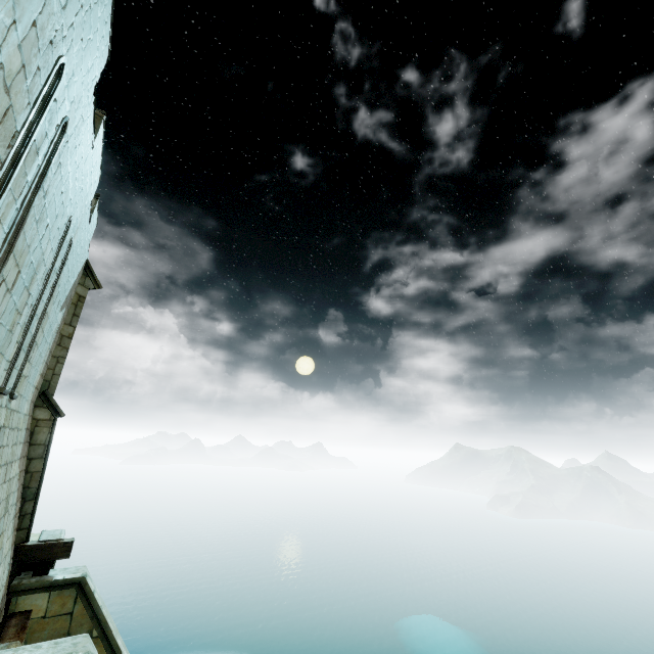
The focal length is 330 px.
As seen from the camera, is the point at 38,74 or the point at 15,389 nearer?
the point at 38,74

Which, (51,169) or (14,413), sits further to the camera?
(14,413)

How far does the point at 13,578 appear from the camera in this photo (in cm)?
873

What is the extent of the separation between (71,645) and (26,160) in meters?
8.33

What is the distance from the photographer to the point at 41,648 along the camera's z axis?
5988 mm

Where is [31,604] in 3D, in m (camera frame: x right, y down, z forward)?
(-7.78, 7.30, 8.60)

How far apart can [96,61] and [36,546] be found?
38.6 feet

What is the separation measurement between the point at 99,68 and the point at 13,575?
40.6 feet

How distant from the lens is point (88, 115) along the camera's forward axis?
5859 mm

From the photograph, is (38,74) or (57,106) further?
(57,106)

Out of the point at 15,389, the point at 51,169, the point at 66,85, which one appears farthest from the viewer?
the point at 15,389

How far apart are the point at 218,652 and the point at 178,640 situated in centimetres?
1299

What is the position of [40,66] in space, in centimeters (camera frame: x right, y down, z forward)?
(-302, -274, 345)

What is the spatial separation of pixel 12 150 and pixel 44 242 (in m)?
2.67

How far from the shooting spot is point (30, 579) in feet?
28.5

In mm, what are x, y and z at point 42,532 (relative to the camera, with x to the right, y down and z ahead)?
(-8567, 6198, 9844)

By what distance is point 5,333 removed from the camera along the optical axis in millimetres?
4918

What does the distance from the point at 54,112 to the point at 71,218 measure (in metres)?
3.21

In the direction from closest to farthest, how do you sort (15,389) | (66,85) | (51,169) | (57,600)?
1. (66,85)
2. (51,169)
3. (15,389)
4. (57,600)

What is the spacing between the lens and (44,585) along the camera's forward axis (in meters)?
8.76

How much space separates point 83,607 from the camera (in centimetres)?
914

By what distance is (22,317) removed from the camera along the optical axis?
554 cm

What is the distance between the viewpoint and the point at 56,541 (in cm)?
933
